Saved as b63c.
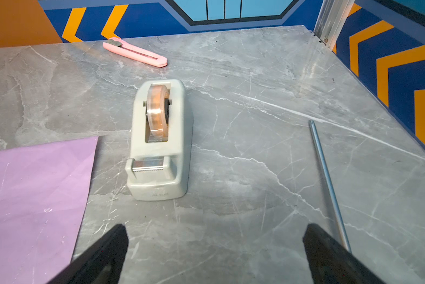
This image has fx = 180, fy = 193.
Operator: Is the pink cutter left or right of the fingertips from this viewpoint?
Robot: Left
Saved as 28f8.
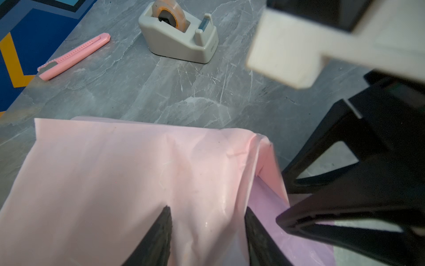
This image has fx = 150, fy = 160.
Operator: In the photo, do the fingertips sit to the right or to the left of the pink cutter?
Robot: Right
